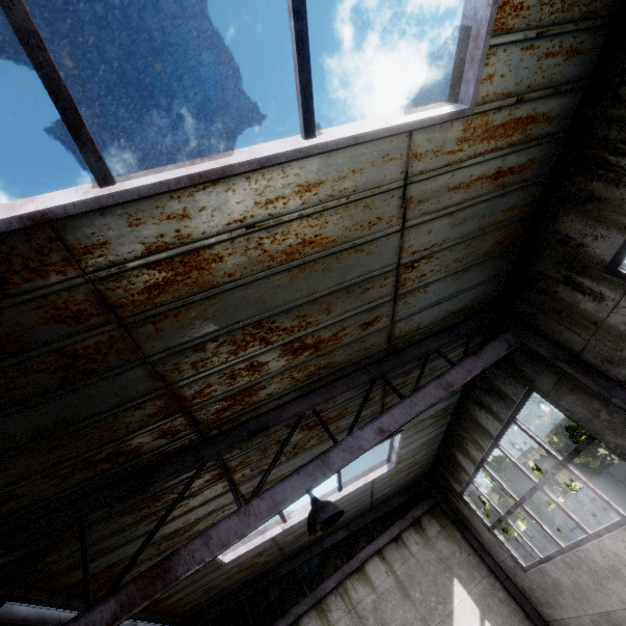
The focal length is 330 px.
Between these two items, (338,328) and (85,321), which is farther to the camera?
(338,328)

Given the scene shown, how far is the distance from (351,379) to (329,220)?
248 centimetres

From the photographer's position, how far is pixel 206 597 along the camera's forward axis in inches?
331

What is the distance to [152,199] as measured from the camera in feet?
7.34

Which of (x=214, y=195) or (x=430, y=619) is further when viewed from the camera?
(x=430, y=619)

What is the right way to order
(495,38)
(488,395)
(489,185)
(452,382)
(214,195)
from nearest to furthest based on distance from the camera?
(214,195), (495,38), (489,185), (452,382), (488,395)

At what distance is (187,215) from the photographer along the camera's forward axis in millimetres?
2402

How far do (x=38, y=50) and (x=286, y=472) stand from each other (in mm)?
5974

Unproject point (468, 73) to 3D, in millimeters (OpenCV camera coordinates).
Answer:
(1287, -1982, 2673)

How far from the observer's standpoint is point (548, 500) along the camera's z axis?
119 feet

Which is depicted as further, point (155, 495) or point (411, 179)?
point (155, 495)

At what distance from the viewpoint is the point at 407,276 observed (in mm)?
3939

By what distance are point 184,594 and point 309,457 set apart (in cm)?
487

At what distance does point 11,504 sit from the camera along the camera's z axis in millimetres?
3469

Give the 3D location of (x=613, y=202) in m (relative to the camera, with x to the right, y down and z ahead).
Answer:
(3.23, -1.19, 3.48)

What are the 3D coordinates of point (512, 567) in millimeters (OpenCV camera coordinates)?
(5132, 6527, 8574)

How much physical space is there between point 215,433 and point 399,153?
377 centimetres

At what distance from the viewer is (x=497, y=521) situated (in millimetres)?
8361

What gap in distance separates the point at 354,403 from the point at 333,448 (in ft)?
4.78

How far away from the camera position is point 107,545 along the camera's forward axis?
4.79m

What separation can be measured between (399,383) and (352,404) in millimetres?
920

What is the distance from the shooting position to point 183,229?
96.6 inches

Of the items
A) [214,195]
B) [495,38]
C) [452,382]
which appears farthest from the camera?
[452,382]
